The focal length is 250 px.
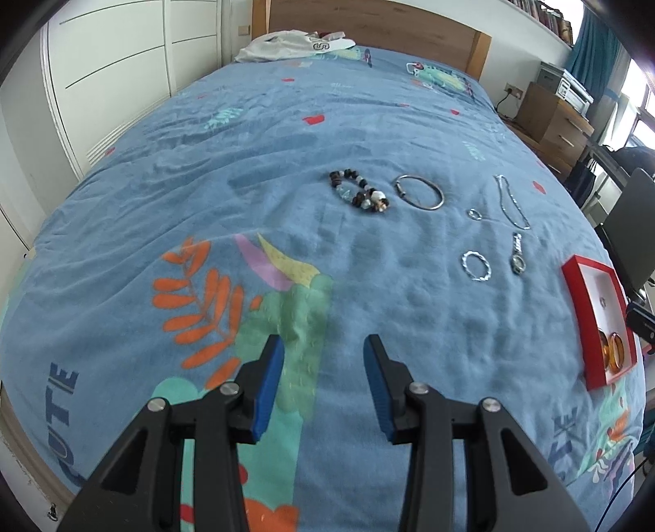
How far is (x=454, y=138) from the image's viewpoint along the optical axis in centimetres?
44.7

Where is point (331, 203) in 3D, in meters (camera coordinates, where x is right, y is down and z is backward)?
(0.008, -0.079, -0.269)

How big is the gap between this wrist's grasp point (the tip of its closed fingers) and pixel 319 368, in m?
0.062

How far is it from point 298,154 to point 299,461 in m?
0.344

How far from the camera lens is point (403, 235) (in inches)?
10.07

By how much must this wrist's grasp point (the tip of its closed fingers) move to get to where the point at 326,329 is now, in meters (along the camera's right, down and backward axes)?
(0.002, 0.008, -0.067)

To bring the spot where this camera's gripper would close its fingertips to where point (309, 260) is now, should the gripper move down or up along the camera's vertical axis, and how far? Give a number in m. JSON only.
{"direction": "up", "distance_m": 0.048}

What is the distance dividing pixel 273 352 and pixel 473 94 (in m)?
1.496

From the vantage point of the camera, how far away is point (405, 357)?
0.190m

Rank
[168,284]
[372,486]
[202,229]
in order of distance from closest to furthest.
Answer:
[372,486] → [168,284] → [202,229]

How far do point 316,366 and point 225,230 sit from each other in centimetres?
15.5

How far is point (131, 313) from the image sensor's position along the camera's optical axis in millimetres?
182

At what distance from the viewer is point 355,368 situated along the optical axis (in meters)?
0.183

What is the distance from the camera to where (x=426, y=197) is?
11.79 inches

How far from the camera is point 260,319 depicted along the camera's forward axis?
0.647 feet

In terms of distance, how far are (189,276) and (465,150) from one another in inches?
21.15

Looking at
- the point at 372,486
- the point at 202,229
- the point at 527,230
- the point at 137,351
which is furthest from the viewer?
the point at 527,230

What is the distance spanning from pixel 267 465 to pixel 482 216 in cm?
37.2

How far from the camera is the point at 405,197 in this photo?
11.57 inches

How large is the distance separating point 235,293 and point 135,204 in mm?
225

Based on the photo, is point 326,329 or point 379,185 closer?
point 326,329

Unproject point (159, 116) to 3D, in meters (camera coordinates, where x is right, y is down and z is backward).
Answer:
(-0.423, -0.409, -0.447)

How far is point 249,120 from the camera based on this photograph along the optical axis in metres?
0.381

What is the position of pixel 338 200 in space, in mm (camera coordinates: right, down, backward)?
(16, -83, -272)

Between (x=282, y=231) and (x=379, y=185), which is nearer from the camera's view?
(x=282, y=231)

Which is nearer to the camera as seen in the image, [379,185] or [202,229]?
[202,229]

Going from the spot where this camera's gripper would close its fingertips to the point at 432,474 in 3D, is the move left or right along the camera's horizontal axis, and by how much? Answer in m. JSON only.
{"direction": "right", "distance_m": 0.026}
